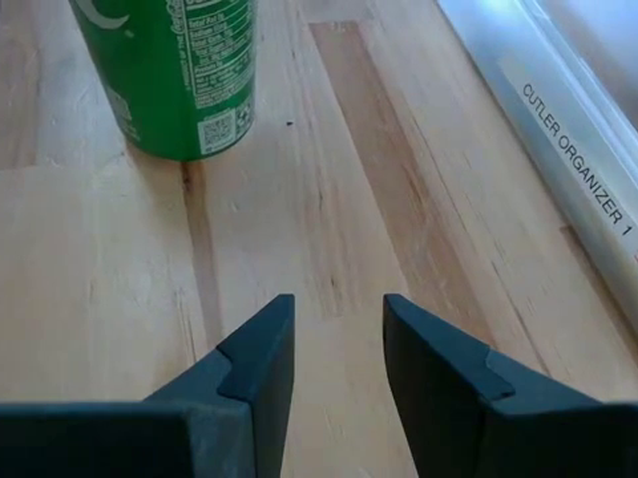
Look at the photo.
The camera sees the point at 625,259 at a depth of 0.186 m.
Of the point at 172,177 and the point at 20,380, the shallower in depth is the point at 20,380.
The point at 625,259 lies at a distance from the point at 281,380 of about 0.176 m.
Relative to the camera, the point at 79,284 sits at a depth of 0.167 m.
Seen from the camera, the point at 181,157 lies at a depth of 0.190 m.
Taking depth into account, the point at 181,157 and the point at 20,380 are 0.107 m apart.
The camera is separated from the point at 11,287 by 0.163 m.
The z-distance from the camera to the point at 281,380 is 0.077 m.
